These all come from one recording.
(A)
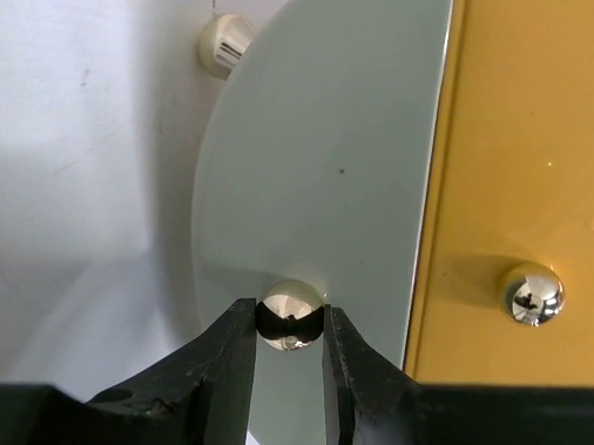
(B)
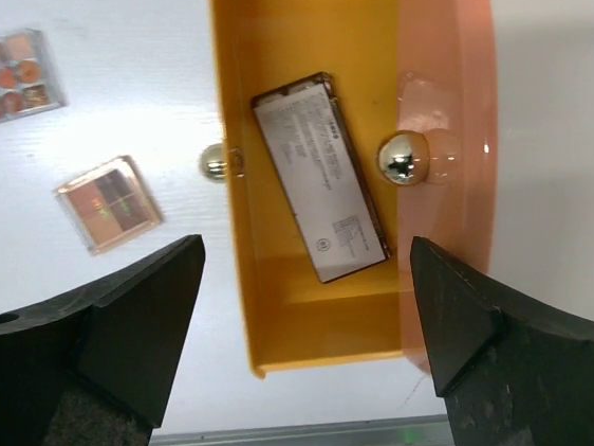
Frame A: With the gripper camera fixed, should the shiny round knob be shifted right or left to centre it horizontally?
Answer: Left
